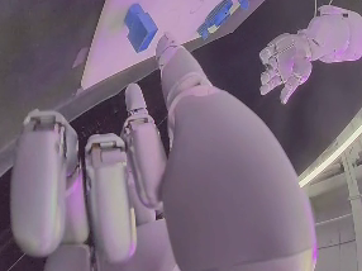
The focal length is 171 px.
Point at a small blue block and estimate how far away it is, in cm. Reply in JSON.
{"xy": [140, 19], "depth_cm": 11.6}
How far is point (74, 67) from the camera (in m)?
0.134
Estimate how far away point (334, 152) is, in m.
1.728
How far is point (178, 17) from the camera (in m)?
0.199
